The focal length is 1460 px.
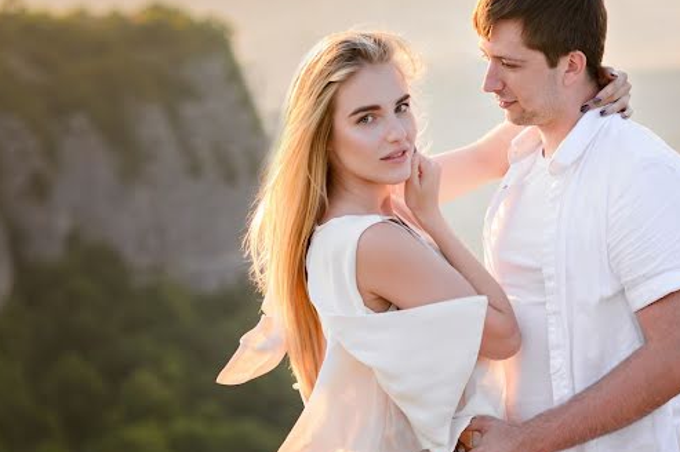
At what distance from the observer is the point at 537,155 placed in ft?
14.3

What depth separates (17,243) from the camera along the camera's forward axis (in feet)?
122

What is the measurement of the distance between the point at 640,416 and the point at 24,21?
132 feet

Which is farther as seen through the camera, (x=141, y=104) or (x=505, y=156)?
(x=141, y=104)

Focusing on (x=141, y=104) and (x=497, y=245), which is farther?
(x=141, y=104)

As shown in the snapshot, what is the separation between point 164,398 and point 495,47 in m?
35.3

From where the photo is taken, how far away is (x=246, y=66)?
47.1 metres

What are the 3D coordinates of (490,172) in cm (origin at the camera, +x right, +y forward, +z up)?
(49, 480, 17)

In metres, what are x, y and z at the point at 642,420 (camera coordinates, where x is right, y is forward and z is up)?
(0.84, 4.07, -0.54)

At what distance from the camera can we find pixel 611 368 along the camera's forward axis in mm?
4011

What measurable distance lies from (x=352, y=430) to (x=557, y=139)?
1.03 m

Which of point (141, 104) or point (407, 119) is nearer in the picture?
point (407, 119)

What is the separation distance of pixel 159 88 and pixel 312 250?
3875cm

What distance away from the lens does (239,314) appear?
44.1m

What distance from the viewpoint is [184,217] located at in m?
42.1

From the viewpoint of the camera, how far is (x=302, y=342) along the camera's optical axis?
4.25m

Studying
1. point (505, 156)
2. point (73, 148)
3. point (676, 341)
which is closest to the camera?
point (676, 341)

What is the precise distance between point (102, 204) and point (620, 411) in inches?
1423

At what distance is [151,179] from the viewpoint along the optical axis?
40942 millimetres

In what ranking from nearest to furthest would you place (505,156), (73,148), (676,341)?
(676,341) < (505,156) < (73,148)

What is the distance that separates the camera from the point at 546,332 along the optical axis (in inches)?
162

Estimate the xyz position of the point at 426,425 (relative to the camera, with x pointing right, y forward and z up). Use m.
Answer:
(0.23, 3.91, -0.54)

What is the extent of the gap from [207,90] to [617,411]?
134 ft
